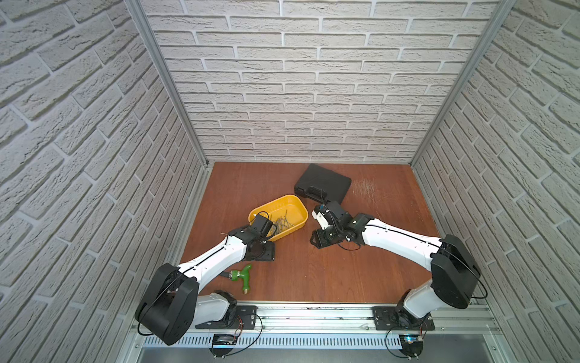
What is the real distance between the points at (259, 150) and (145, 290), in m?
0.790
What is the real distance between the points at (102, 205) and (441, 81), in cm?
128.1
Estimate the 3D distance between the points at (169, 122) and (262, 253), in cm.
68.2
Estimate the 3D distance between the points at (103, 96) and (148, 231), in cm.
46.3
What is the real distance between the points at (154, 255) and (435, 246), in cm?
94.0
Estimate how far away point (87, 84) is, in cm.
55.6
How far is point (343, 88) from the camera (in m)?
0.944
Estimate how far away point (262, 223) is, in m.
0.704
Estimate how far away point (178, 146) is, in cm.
100.9
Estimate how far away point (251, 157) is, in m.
1.244
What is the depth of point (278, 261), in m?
0.886
